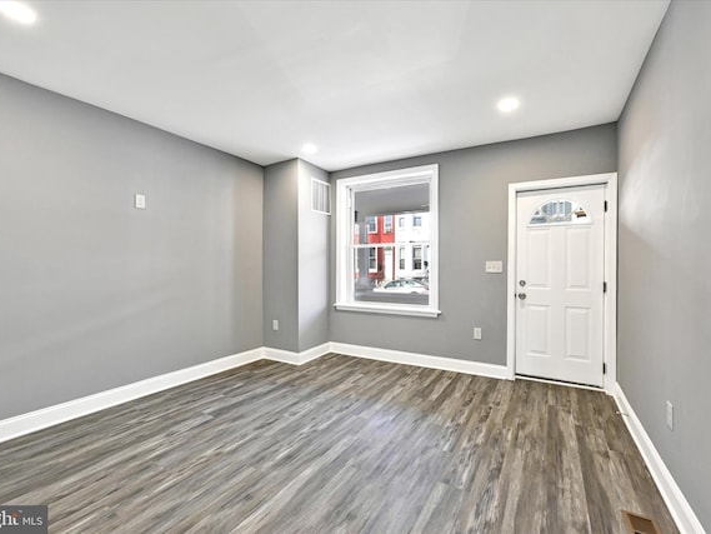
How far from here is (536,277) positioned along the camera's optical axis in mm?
3413

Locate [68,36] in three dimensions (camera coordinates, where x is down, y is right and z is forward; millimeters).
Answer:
(-1365, -1703, 1963)

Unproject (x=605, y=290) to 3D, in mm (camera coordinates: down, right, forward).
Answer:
(227, 2400, 3080)

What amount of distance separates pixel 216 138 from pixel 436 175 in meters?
2.48

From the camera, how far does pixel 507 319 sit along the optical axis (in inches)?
137

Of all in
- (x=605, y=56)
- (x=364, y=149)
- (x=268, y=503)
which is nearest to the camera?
(x=268, y=503)

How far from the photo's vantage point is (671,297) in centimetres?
165

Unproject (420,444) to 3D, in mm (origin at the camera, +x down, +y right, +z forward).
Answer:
(1215, 447, 2223)

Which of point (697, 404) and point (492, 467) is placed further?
point (492, 467)

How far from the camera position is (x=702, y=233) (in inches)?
51.3

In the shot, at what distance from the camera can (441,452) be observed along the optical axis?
212 centimetres

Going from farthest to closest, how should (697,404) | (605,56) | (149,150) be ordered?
(149,150), (605,56), (697,404)

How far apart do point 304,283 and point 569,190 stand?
10.2ft

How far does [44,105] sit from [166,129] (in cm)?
90

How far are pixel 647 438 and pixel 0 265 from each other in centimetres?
442

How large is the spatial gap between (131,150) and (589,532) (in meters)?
4.16

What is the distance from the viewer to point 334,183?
15.2 ft

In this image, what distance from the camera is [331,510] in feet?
5.32

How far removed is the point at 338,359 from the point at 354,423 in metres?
1.73

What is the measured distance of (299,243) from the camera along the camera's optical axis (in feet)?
13.4

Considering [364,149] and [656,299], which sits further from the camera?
[364,149]

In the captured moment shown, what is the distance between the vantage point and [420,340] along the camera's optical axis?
3.98 metres

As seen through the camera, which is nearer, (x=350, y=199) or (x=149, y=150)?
(x=149, y=150)
